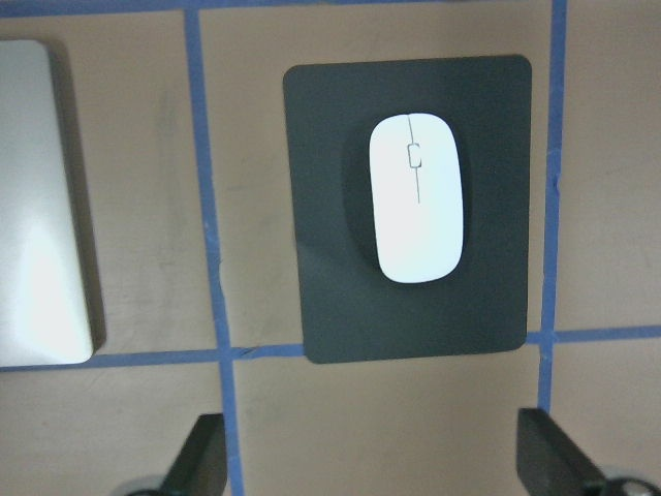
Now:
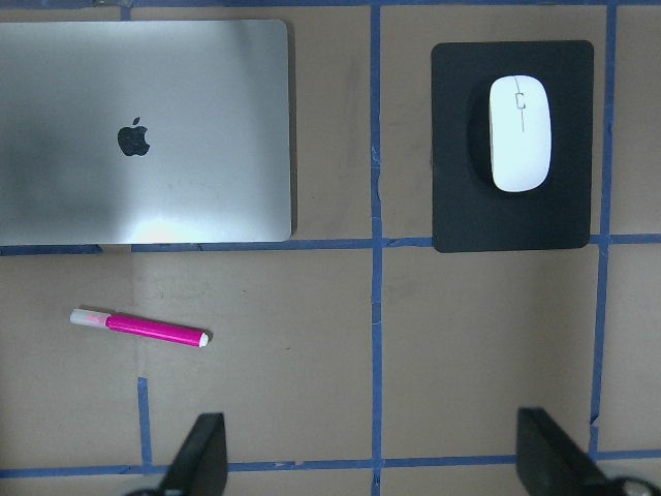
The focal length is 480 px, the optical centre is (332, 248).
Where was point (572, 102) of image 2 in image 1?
[499, 148]
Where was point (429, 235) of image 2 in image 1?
[297, 340]
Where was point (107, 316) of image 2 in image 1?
out of view
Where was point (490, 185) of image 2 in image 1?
[379, 272]
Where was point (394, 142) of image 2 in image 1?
[236, 214]
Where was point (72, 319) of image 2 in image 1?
out of view
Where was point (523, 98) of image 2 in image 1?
[418, 152]
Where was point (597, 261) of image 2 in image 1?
[537, 367]
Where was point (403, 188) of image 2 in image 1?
[255, 279]
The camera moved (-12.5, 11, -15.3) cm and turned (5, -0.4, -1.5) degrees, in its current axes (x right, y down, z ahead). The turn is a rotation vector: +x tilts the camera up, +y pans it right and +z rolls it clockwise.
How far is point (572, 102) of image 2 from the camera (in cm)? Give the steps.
Same point in image 1: (499, 148)
Lens distortion: small
Corrected for the turn = (499, 148) rotated by (-5, 0.4, 1.5) degrees = (502, 195)
Shift in y = 195 − 102 = 93 px
Pixels from centre = 195 − 248 = -53 px
Depth = (focal length × move down − pixels from centre × move ahead) ÷ shift = (480 × 11 − (-53) × (-15.3)) ÷ 93 = (5280 − 810.9) ÷ 93 = 4469.1 ÷ 93 = 48.1 cm
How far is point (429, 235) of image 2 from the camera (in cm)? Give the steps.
Same point in image 1: (297, 340)
Lens distortion: small
Corrected for the turn = (297, 340) rotated by (-5, 0.4, 1.5) degrees = (297, 383)
Shift in y = 383 − 235 = 148 px
Pixels from centre = 383 − 248 = 135 px
Depth = (focal length × move down − pixels from centre × move ahead) ÷ shift = (480 × 11 − 135 × (-15.3)) ÷ 148 = (5280 − (-2065.5)) ÷ 148 = 7345.5 ÷ 148 = 49.6 cm
